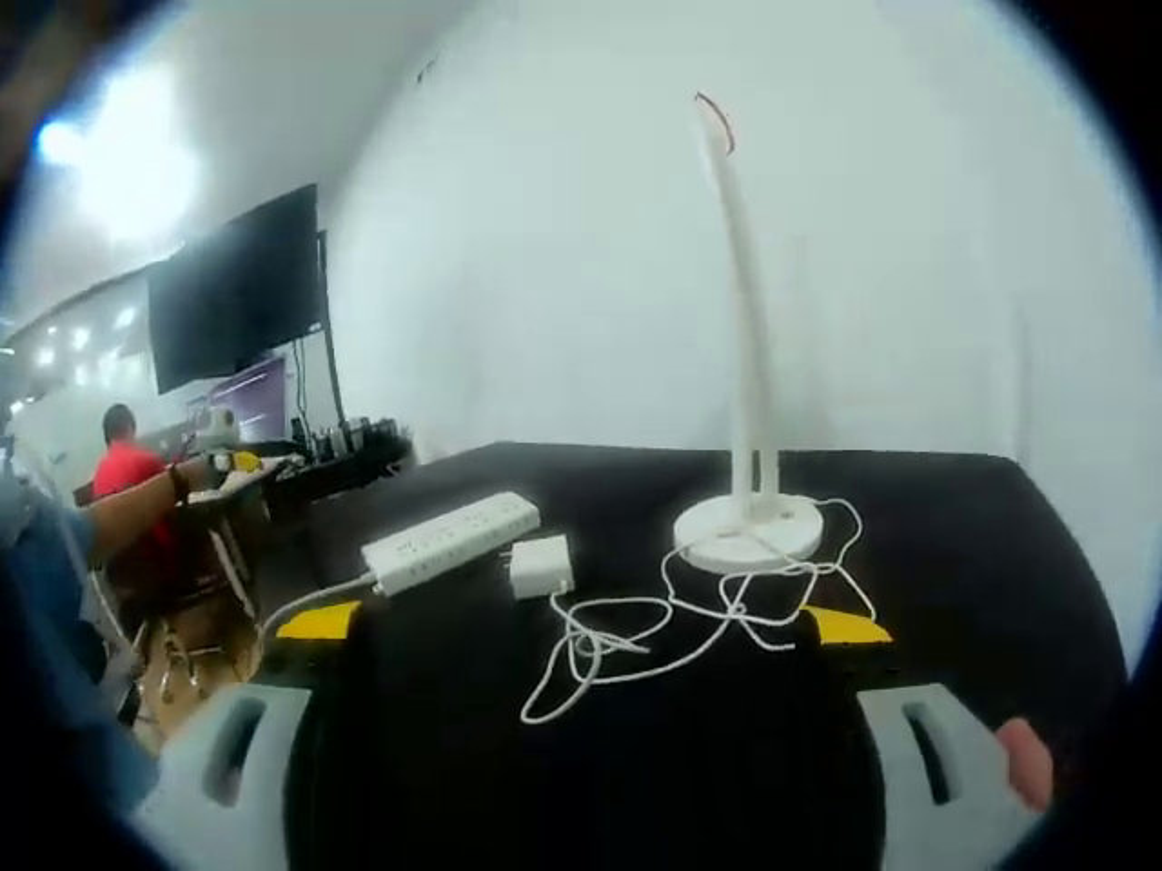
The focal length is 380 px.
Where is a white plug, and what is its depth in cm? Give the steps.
Pixel: (540, 567)
Endpoints: (509, 573), (570, 562)
Apparent size = sqrt((570 - 509)^2 + (573 - 562)^2) = 62 px
Real size: about 5.1 cm
Depth = focal length * real size / apparent size = 380 * 5.1 / 62 = 31.3 cm
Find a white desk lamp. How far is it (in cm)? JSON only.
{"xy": [745, 327], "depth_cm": 29.6}
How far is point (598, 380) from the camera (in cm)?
79.8
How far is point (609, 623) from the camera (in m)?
0.252
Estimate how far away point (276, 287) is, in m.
0.593
